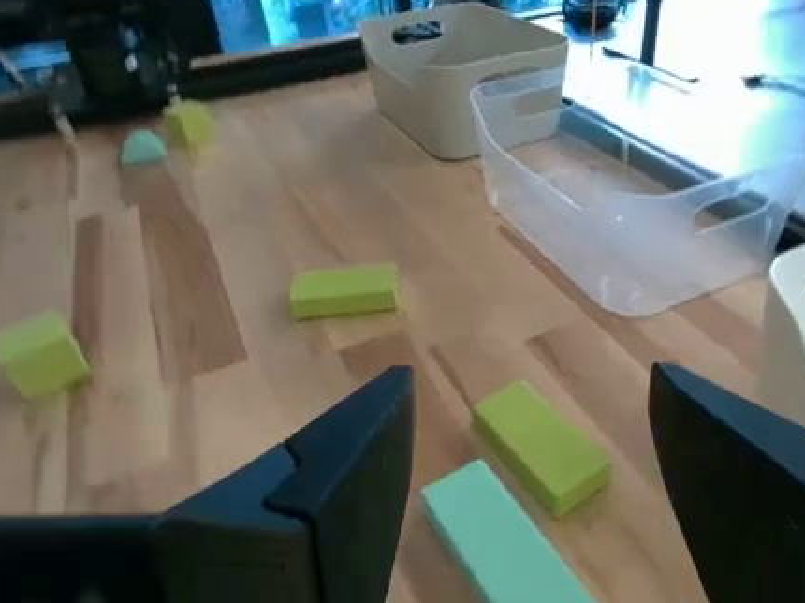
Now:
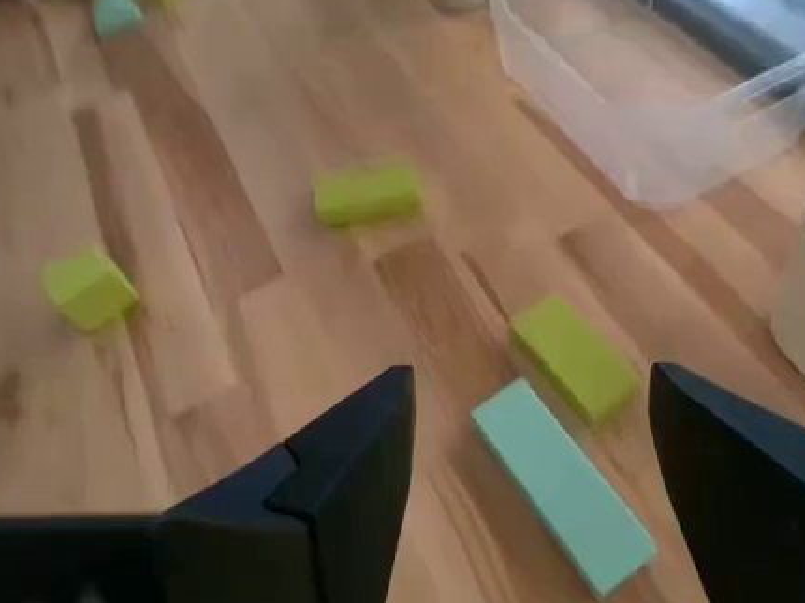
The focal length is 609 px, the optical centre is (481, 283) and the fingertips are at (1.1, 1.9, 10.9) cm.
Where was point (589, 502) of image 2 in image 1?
[546, 586]
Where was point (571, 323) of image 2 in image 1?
[538, 406]
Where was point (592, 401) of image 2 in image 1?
[557, 482]
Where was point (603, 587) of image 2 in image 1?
out of view
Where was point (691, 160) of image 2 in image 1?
[661, 269]
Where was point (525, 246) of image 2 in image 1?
[495, 341]
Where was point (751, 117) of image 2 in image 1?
[715, 227]
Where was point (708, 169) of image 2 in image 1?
[679, 281]
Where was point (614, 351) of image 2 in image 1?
[582, 431]
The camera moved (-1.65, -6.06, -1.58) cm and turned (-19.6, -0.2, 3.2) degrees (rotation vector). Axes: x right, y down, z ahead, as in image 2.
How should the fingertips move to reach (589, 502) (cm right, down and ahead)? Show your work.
Match in image 1: (546, 586)
Lens distortion: small
With the camera's turn undone = (546, 586) rotated by (19.6, 0.2, -3.2) degrees = (551, 353)
Disparity in y = 353 - 502 = -149 px
Pixels from centre = 353 - 283 = 70 px
Depth = (focal length × move down - pixels from centre × move ahead) / disparity = (609 × (-6.06) - 70 × (-1.58)) / (-149) = (-3690.54 - (-110.6)) / (-149) = -3579.94 / (-149) = 24.0 cm
Right of the camera = (x - centre x) × depth / focal length = (589 - 481) × 24.0 / 609 = 4.3 cm
Down from the camera = (y - centre y) × depth / focal length = (502 - 283) × 24.0 / 609 = 8.6 cm
Offset = (right, down, depth) - fingertips = (4.3, 8.6, 24.0) - (1.1, 1.9, 10.9) = (3.2, 6.7, 13.1) cm
If I closed now, would that point be between the fingertips? no
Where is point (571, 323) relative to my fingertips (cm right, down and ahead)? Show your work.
Match in image 1: (538, 406)
Lens distortion: small
With the camera's turn undone = (538, 406) rotated by (19.6, 0.2, -3.2) degrees = (541, 192)
Disparity in y = 192 - 323 = -131 px
Pixels from centre = 192 - 283 = -91 px
Depth = (focal length × move down - pixels from centre × move ahead) / disparity = (609 × (-6.06) - (-91) × (-1.58)) / (-131) = (-3690.54 - 143.78) / (-131) = -3834.32 / (-131) = 29.3 cm
Right of the camera = (x - centre x) × depth / focal length = (571 - 481) × 29.3 / 609 = 4.3 cm
Down from the camera = (y - centre y) × depth / focal length = (323 - 283) × 29.3 / 609 = 1.9 cm
Offset = (right, down, depth) - fingertips = (4.3, 1.9, 29.3) - (1.1, 1.9, 10.9) = (3.2, 0.0, 18.4) cm
If I closed now, would that point be between the fingertips? no
